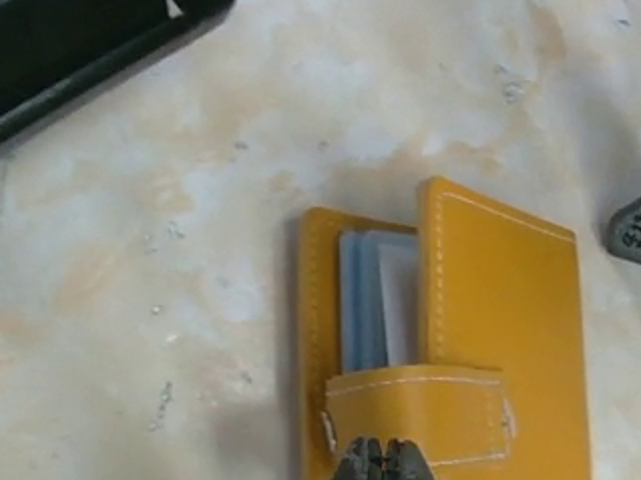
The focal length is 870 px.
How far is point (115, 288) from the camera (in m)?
0.191
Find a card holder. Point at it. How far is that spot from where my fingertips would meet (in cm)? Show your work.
Where the fingertips would meet: at (383, 464), depth ≈ 14.9 cm
Card holder: at (491, 402), depth ≈ 18.7 cm
Forward = object depth - fingertip depth = 18.7 - 14.9 = 3.8 cm
Right of the fingertips ≈ 2.3 cm
Down from the fingertips ≈ -0.8 cm
Straight-line distance = √(forward² + right² + down²) = √(3.8² + 2.3² + (-0.8)²) = 4.5 cm
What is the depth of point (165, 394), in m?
0.192
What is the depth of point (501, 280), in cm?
20.2
